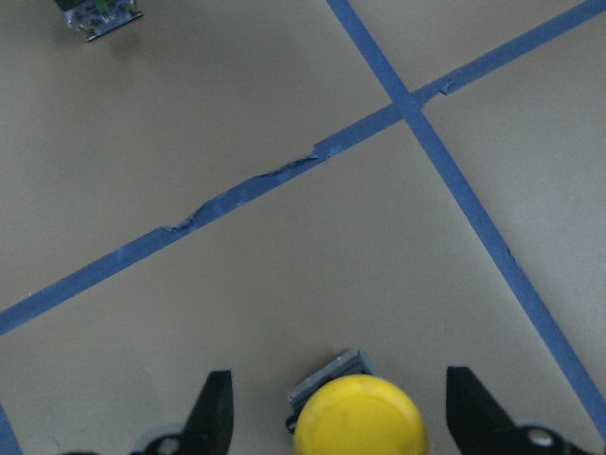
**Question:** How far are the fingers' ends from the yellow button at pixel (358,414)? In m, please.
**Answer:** Something like 0.029 meters.

